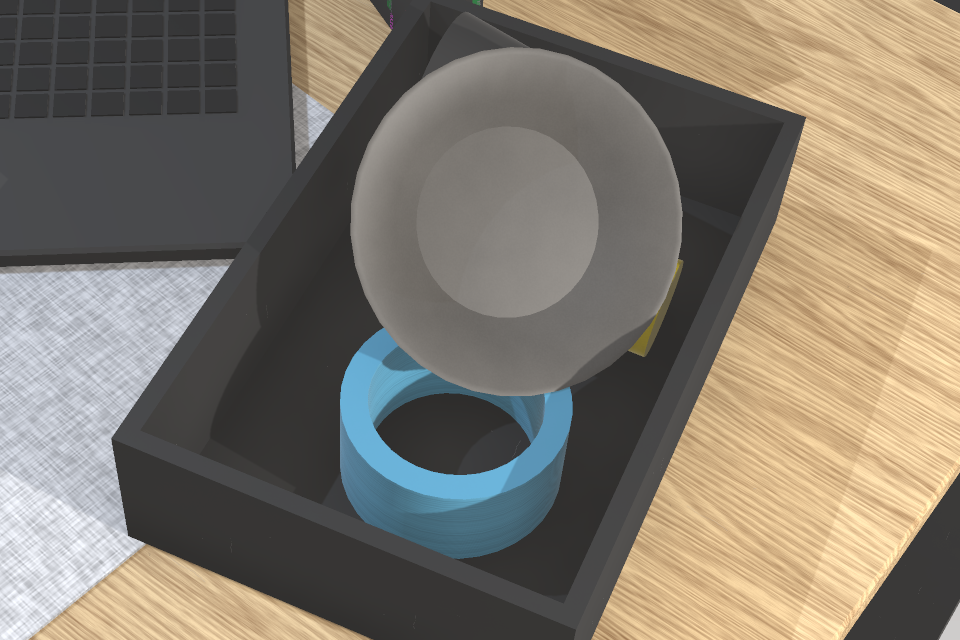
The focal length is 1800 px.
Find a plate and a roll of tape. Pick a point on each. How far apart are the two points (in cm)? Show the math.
Plate: at (516, 221), depth ≈ 78.4 cm
Roll of tape: at (435, 498), depth ≈ 74.1 cm
Difference across the image ≈ 12.1 cm
Depth difference = 78.4 - 74.1 = 4.3 cm
Straight-line distance = √(difference across the image² + depth difference²) = √(12.1² + 4.3²) = 12.8 cm
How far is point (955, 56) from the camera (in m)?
1.000
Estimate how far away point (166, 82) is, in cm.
93.0
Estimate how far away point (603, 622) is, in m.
0.769
